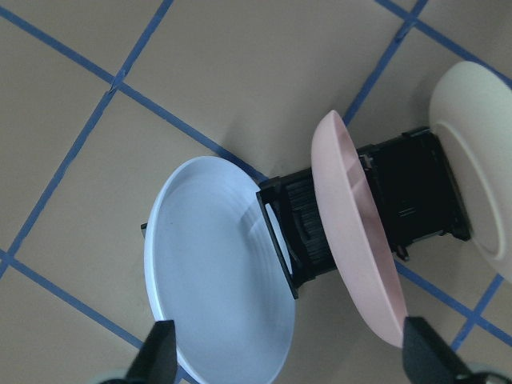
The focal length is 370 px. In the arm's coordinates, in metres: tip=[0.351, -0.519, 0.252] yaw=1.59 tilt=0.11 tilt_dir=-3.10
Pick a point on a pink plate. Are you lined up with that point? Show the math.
Pink plate: at (352, 240)
Spot straight below the gripper: (273, 250)
Gap right in the picture: about 0.049 m
Gap up in the picture: about 0.026 m
Picture right, in the arm's axes = (cos(yaw), sin(yaw)) = (cos(1.59), sin(1.59)) = (-0.019, 1.000)
Picture up, in the arm's axes = (-sin(yaw), cos(yaw)) = (-1.000, -0.019)
Move = gap right * picture right + gap up * picture up = 0.049 * (-0.019, 1.000) + 0.026 * (-1.000, -0.019) = (-0.027, 0.049) m
Goal = tip + move = (0.351, -0.519) + (-0.027, 0.049) = (0.324, -0.470) m
Length of the move = sqrt((-0.027)^2 + 0.049^2) = 0.056 m
Lined up (within 0.02 m)? 0.056 >= 0.02, so no
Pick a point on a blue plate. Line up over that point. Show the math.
Blue plate: at (216, 272)
Spot straight below the gripper: (273, 250)
Gap right in the picture: about -0.052 m
Gap up in the picture: about -0.012 m
Picture right, in the arm's axes = (cos(yaw), sin(yaw)) = (cos(1.59), sin(1.59)) = (-0.019, 1.000)
Picture up, in the arm's axes = (-sin(yaw), cos(yaw)) = (-1.000, -0.019)
Move = gap right * picture right + gap up * picture up = -0.052 * (-0.019, 1.000) + (-0.012) * (-1.000, -0.019) = (0.013, -0.052) m
Goal = tip + move = (0.351, -0.519) + (0.013, -0.052) = (0.364, -0.571) m
Length of the move = sqrt(0.013^2 + (-0.052)^2) = 0.054 m
Lined up to begin with (within 0.02 m)? 0.054 >= 0.02, so no
